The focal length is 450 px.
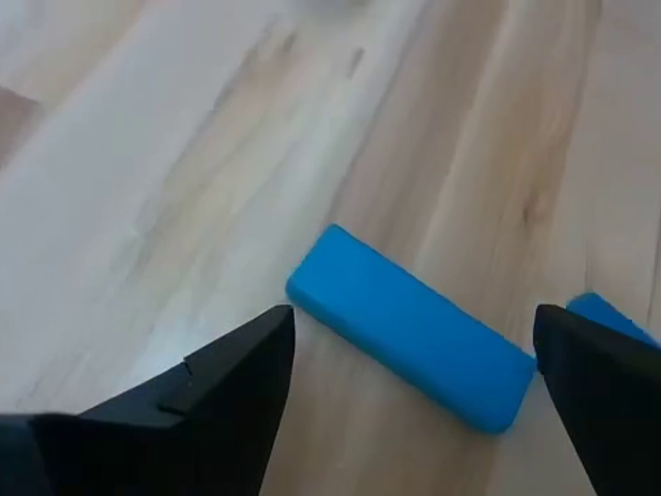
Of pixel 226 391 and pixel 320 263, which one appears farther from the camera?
pixel 320 263

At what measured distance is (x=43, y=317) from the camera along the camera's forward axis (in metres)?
0.13

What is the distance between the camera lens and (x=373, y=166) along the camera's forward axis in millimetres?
162

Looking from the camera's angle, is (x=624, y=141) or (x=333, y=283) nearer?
(x=333, y=283)

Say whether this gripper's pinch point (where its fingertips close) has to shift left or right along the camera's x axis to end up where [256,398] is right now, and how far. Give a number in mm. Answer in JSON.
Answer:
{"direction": "left", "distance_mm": 34}

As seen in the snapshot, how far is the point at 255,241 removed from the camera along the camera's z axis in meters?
0.15

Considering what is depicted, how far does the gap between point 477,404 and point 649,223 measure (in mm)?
109

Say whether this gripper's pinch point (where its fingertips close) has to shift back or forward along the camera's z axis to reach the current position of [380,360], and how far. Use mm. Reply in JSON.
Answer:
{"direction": "forward", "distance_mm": 23}

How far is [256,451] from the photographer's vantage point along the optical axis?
0.08 metres

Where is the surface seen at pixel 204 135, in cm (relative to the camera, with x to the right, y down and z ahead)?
(-4.3, -3.9, 15.9)

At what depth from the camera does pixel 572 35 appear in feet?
0.65

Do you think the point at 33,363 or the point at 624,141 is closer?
the point at 33,363

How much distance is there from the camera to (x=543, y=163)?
0.17 m

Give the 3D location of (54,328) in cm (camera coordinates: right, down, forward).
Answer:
(-7.7, 2.3, 13.1)

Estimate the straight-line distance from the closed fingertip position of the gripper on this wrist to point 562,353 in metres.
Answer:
0.04

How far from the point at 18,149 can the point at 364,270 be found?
11.6cm

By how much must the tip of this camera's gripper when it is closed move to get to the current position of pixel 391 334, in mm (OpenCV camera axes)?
(-2, 5, 21)

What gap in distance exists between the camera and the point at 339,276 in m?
0.13

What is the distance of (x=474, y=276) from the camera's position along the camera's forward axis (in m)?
0.15

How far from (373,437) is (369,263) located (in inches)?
2.00

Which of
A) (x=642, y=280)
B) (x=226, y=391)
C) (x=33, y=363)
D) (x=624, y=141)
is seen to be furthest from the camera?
(x=624, y=141)

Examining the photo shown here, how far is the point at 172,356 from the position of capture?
13.2 cm

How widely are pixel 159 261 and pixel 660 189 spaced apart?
0.19m

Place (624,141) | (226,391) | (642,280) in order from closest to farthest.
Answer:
(226,391) → (642,280) → (624,141)

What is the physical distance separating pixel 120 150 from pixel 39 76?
0.132 feet

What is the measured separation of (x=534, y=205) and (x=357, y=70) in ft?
0.29

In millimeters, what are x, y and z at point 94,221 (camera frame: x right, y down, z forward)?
(-72, -8, 144)
